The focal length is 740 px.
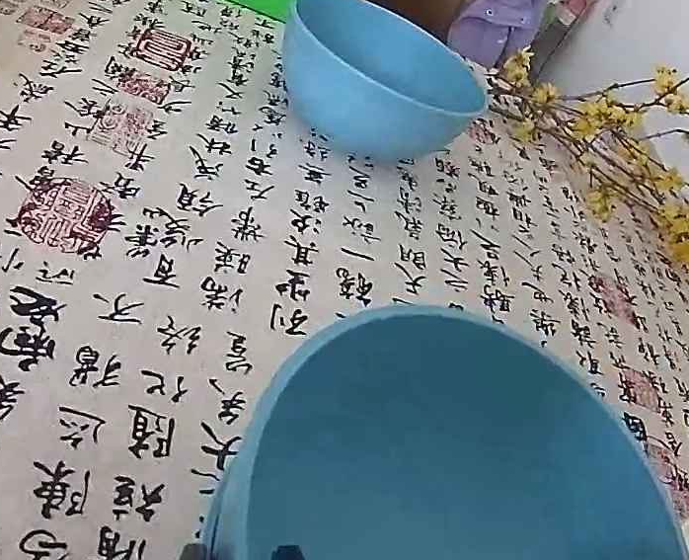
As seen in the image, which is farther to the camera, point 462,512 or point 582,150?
point 582,150

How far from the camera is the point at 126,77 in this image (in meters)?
0.438

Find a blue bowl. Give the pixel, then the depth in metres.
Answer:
(452, 474), 0.216 metres

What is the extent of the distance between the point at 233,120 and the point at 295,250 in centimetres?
11.4

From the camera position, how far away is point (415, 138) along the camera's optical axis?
1.505 feet

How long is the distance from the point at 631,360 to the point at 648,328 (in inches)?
2.44

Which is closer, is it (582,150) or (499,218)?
(499,218)

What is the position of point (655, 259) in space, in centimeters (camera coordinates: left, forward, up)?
(-29.0, 64.4, 2.6)

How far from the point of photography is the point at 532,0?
3.813 feet

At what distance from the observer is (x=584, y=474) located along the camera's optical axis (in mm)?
214

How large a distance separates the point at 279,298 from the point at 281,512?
185mm

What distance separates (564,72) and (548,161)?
1.508 meters

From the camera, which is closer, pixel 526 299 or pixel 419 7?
pixel 526 299

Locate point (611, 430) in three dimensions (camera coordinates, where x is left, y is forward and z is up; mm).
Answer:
(-82, 211, -43)

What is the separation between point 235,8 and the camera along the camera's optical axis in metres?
0.584

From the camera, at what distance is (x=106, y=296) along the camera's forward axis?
30.9 cm

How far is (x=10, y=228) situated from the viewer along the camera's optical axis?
0.310 m

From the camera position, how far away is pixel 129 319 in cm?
30.7
